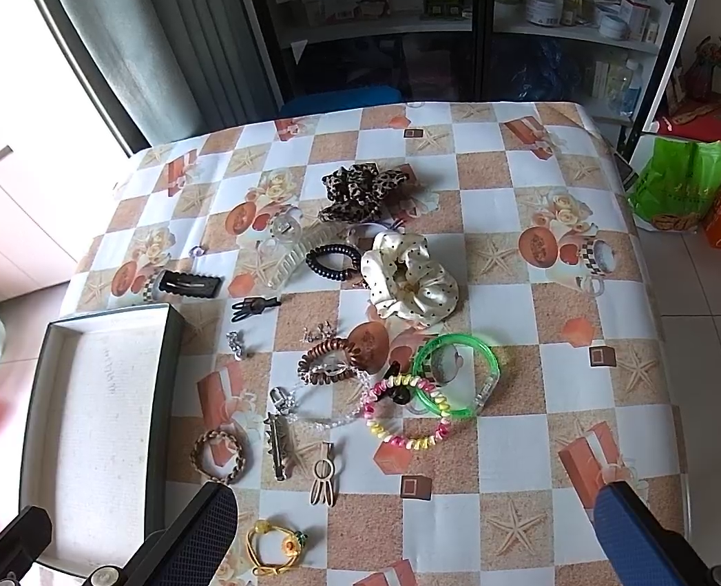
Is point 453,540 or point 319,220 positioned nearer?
point 453,540

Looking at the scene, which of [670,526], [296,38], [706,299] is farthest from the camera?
[706,299]

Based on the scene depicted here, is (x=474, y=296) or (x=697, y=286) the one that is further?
(x=697, y=286)

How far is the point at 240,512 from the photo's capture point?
331 mm

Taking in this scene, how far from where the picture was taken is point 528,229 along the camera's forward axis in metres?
0.427

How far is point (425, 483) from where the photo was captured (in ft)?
1.046

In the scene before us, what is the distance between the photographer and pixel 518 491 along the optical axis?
29.9 centimetres

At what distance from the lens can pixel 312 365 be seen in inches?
15.33

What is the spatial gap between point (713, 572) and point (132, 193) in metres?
0.736

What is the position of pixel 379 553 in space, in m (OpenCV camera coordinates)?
(0.011, 0.208, 0.294)

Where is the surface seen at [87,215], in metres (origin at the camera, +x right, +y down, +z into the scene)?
(-0.620, -0.201, 0.808)

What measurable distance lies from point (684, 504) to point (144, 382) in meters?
0.547

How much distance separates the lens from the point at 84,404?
410 mm

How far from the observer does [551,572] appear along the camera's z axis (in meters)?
0.257

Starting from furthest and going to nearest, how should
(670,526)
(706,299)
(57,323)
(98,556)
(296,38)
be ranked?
(706,299) > (296,38) > (57,323) > (98,556) > (670,526)

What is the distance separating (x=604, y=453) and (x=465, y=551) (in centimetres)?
14.5

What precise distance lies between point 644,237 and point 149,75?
1.263m

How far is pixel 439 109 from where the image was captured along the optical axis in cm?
56.8

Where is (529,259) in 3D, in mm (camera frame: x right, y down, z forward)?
(170, -38, 409)

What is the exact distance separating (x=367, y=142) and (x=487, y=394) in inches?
14.65

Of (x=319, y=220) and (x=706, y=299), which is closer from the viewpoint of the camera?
(x=319, y=220)

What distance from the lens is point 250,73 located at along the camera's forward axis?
810 millimetres

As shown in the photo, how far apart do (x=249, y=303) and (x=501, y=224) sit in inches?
11.04
